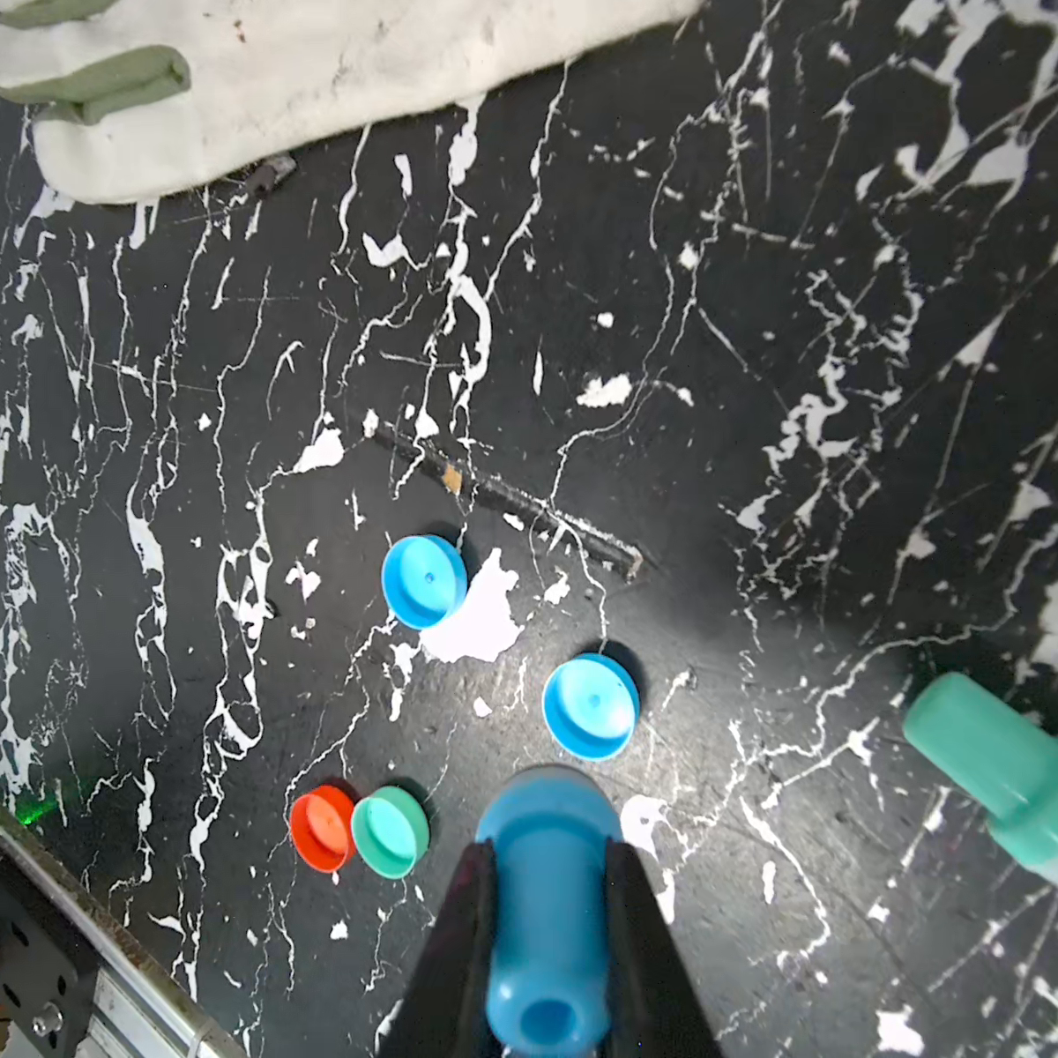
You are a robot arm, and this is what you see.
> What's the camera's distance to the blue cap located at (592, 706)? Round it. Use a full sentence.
The blue cap located at (592, 706) lies at roughly 7 in from the camera.
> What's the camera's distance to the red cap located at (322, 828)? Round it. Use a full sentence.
The red cap located at (322, 828) lies at roughly 8 in from the camera.
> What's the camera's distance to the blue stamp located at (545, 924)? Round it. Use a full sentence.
The blue stamp located at (545, 924) lies at roughly 3 in from the camera.
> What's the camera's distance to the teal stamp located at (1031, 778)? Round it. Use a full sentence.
The teal stamp located at (1031, 778) lies at roughly 4 in from the camera.
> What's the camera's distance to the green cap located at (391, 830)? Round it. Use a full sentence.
The green cap located at (391, 830) lies at roughly 8 in from the camera.
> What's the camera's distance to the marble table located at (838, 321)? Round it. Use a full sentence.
The marble table located at (838, 321) lies at roughly 5 in from the camera.
